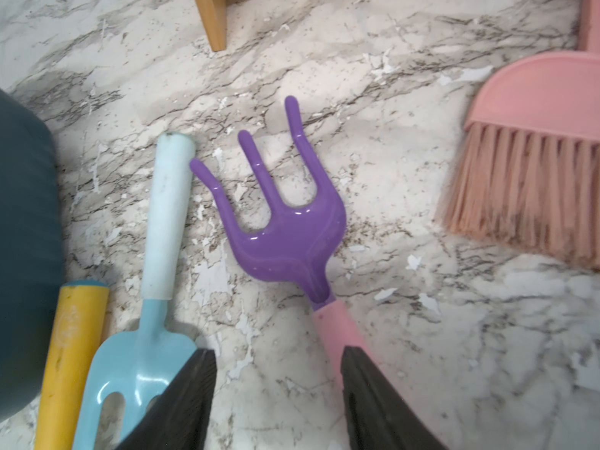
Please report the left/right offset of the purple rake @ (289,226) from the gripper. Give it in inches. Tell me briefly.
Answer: Something like 0.4 in to the right.
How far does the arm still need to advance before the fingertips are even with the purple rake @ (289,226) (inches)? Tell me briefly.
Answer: Around 2.9 in forward.
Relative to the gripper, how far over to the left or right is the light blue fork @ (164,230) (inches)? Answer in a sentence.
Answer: It's 2.6 in to the left.
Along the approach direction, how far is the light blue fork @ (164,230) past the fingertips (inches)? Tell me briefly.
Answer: 3.0 in forward.
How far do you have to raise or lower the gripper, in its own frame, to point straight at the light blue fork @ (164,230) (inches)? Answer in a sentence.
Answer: The light blue fork @ (164,230) is 0.5 in up.
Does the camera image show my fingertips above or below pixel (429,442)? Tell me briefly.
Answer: In the camera image, the fingertips are above pixel (429,442).
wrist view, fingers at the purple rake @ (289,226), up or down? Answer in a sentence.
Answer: Nudge it up.
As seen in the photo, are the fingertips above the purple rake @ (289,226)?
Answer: No.
